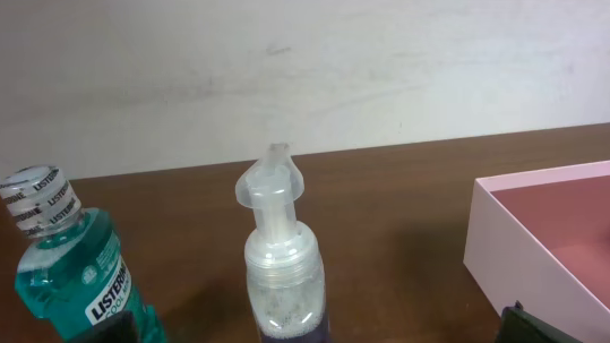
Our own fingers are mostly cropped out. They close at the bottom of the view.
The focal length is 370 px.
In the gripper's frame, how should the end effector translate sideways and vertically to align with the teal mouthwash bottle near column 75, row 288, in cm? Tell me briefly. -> Go 14.2 centimeters left and 6.7 centimeters down.
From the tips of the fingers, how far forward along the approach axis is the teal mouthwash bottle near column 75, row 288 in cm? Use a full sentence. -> Measured along the approach axis, the fingertips are short of the teal mouthwash bottle near column 75, row 288 by 9.5 centimeters.
